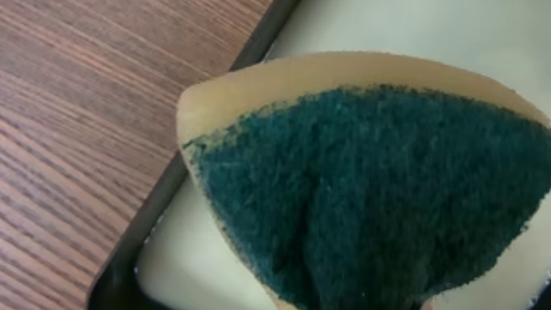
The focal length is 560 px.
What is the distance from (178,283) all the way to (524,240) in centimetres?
15.7

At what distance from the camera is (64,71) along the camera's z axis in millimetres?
236

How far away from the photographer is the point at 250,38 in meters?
0.220

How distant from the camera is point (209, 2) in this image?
228mm

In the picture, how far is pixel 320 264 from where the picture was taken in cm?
7.9

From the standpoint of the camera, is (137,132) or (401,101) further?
(137,132)

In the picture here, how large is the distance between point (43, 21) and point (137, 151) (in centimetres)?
6.1

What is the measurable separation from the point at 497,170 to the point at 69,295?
226mm

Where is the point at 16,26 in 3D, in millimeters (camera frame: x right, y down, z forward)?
(-98, -50, 232)

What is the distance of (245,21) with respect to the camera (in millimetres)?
229

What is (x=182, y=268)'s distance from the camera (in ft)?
0.821

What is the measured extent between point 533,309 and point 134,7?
0.222 meters

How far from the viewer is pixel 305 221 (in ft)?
0.261

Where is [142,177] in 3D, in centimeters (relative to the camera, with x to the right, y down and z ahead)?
(-5.4, 0.9, 24.6)

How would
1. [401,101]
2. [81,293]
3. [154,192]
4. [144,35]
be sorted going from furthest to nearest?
[81,293] → [144,35] → [154,192] → [401,101]

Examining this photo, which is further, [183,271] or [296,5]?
[183,271]

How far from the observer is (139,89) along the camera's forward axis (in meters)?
0.237

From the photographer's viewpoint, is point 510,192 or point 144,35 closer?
point 510,192

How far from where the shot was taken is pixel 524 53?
22.6cm

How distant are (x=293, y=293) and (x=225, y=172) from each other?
0.021 metres

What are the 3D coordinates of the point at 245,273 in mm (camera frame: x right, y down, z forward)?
(-12, 52, 251)

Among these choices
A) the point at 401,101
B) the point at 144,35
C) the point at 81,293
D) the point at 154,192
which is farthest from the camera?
the point at 81,293
